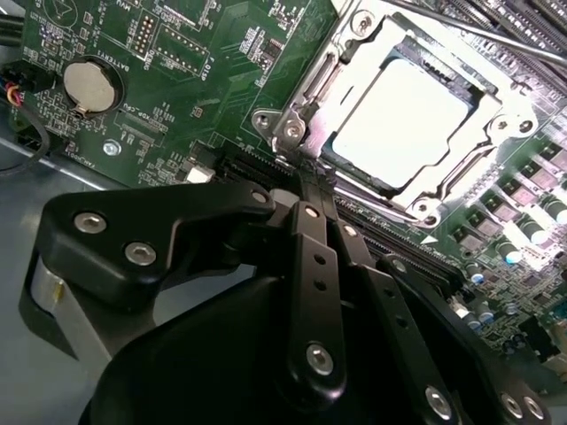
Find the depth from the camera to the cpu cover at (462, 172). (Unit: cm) Looking through the camera, the cpu cover at (462, 172) is about 15.3 centimetres away.
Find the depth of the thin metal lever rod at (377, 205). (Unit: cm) Looking through the camera, the thin metal lever rod at (377, 205) is about 16.6 centimetres away.
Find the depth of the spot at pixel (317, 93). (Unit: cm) Looking through the camera, the spot at pixel (317, 93) is about 13.5 centimetres away.
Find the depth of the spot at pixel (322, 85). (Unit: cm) Looking through the camera, the spot at pixel (322, 85) is about 13.4 centimetres away.
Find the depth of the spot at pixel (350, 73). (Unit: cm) Looking through the camera, the spot at pixel (350, 73) is about 13.0 centimetres away.
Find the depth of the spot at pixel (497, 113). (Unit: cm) Looking through the camera, the spot at pixel (497, 113) is about 13.8 centimetres away.
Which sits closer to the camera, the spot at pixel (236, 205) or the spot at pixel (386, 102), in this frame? Depth-wise, of the spot at pixel (236, 205) and the spot at pixel (386, 102), the nearer is the spot at pixel (236, 205).
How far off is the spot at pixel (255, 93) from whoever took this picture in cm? Measured from the camera, the spot at pixel (255, 93) is 14.2 centimetres away.
